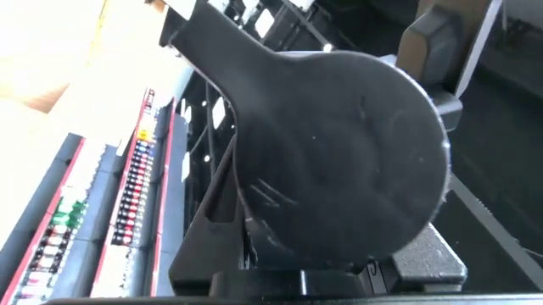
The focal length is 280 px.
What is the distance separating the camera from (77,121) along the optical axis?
93.2cm

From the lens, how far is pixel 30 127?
2.636 ft

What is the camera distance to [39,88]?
2.715 ft

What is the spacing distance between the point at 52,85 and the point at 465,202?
2611mm

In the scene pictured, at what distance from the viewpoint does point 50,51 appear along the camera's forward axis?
2.571 feet

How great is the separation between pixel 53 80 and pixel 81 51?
130 millimetres

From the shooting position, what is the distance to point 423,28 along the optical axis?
0.182m

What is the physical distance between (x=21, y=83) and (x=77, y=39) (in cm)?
21.7

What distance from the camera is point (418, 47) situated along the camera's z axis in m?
0.186

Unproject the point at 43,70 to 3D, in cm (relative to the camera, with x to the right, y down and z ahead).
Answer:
(-65.7, -23.2, 80.6)

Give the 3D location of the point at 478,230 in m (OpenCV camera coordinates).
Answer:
(1.585, 0.611, 2.070)

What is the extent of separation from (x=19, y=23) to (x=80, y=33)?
0.135 m

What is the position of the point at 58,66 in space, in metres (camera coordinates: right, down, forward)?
(-0.619, -0.246, 0.811)

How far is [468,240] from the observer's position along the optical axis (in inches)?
83.47

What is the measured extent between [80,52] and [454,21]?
0.938 m

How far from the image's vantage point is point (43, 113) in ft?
2.822

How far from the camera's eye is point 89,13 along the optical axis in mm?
756
